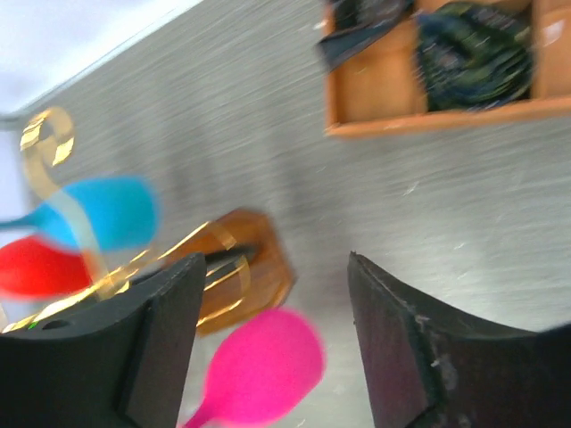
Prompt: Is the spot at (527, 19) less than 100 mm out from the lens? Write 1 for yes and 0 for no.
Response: 0

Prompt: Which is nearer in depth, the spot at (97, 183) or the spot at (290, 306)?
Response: the spot at (97, 183)

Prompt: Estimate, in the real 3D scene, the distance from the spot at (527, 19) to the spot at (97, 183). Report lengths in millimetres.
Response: 389 mm

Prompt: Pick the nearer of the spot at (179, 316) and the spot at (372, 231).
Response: the spot at (179, 316)

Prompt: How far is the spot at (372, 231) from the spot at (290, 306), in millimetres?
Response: 141 mm

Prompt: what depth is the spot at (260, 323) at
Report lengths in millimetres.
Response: 293 mm

